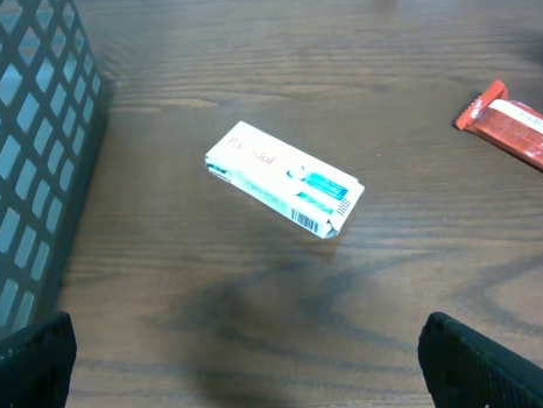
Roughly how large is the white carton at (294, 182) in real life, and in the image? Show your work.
Real size ≈ 12.9 cm
Opposite edges: (221, 139), (348, 214)
Apparent size = √((348 − 221)² + (214 − 139)²) = 147 px
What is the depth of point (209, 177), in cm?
34.8
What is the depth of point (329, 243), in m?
0.305
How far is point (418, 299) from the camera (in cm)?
27.6
